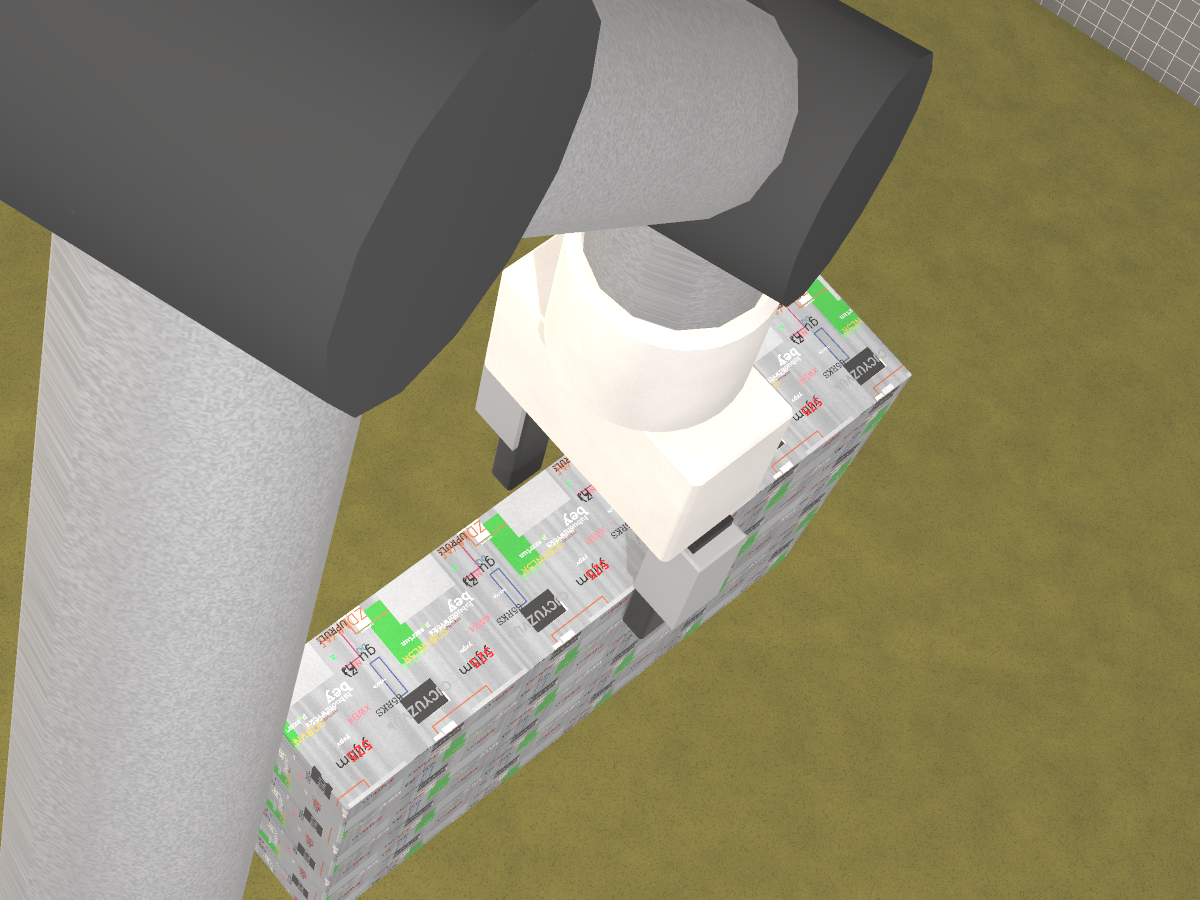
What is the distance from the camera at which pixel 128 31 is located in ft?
0.994

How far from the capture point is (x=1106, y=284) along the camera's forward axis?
2869 millimetres

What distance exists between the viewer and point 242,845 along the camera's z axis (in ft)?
1.562

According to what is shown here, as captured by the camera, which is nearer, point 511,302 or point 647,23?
point 647,23

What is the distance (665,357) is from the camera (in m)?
0.623

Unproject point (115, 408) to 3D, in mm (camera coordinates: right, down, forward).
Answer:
(-79, -7, 357)

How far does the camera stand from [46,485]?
387mm

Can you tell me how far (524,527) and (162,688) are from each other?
388mm

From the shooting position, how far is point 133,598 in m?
0.390

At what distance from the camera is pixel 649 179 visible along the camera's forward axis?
447mm

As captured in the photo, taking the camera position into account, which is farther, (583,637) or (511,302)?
(583,637)

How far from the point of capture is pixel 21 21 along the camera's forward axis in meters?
0.307

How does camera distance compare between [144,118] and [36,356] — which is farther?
[36,356]

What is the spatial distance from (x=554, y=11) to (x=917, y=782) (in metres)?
2.044

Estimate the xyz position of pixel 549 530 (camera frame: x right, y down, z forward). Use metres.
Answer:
(-0.018, 0.029, 0.794)

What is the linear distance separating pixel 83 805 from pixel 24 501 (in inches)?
74.00

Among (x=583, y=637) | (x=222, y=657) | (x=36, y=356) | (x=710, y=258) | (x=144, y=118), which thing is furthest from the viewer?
(x=36, y=356)

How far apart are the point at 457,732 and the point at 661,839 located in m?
1.437

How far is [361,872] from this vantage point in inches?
34.72

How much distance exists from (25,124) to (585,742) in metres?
1.945

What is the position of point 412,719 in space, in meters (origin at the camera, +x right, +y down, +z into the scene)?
(-0.065, 0.093, 0.758)

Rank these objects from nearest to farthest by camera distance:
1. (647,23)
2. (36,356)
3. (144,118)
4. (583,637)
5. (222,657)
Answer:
(144,118) → (222,657) → (647,23) → (583,637) → (36,356)

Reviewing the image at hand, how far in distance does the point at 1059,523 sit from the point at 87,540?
7.482ft
